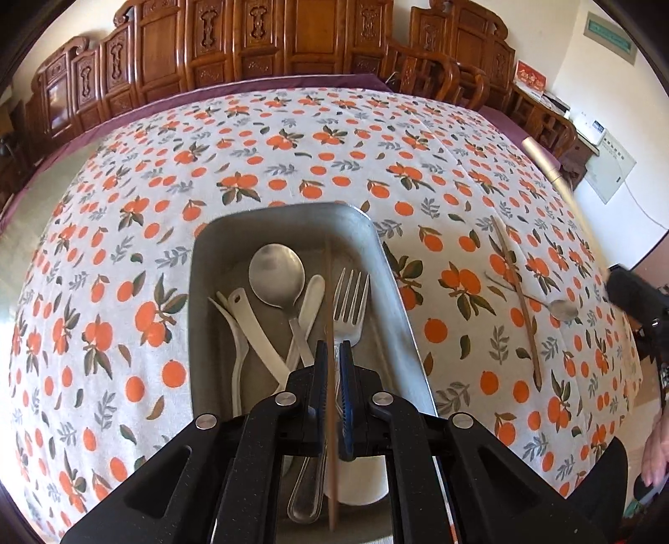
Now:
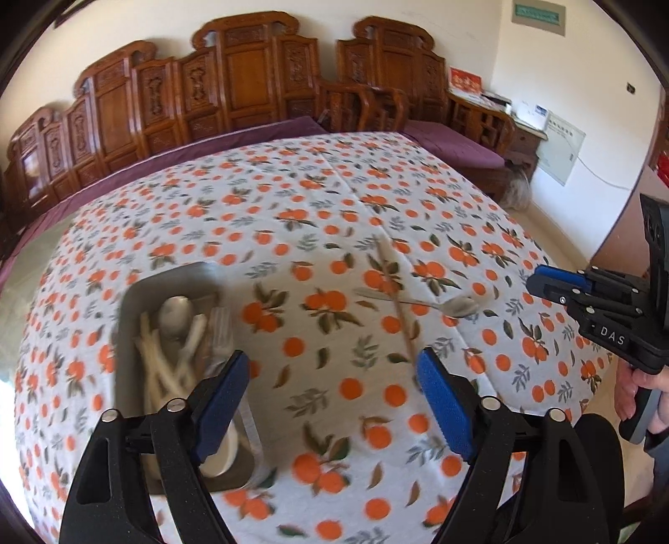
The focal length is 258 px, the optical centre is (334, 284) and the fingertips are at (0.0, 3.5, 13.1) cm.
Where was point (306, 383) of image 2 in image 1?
[450, 375]
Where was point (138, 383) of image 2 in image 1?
[215, 368]
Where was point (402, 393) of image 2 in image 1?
[526, 390]
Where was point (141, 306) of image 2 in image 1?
[222, 251]
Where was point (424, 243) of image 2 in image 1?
[530, 237]
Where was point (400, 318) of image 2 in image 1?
[523, 311]
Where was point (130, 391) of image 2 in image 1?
[210, 378]
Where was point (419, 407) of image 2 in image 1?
[536, 404]
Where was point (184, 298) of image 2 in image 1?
[287, 248]
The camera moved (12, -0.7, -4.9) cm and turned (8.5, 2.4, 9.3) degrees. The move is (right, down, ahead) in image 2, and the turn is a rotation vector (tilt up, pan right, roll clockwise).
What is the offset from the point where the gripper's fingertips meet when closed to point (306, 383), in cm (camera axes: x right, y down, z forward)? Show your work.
In image 1: (450, 375)
Lens distortion: too large to triangulate
Depth by eye ≈ 21.7 cm
Right of the camera ≈ -2.5 cm
Down from the camera ≈ 8.8 cm
Offset = (right, down, depth) - fingertips = (-2.5, 8.8, 21.7) - (0.0, 3.5, 13.1) = (-2.5, 5.3, 8.6) cm
Between the fingers? no
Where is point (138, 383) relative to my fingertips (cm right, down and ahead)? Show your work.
In image 1: (215, 368)
Lens distortion: too large to triangulate
Depth by eye ≈ 18.2 cm
Right of the camera ≈ -19.0 cm
Down from the camera ≈ 9.6 cm
Offset = (right, down, depth) - fingertips = (-19.0, 9.6, 18.2) - (0.0, 3.5, 13.1) = (-19.0, 6.1, 5.1) cm
Between the fingers? no
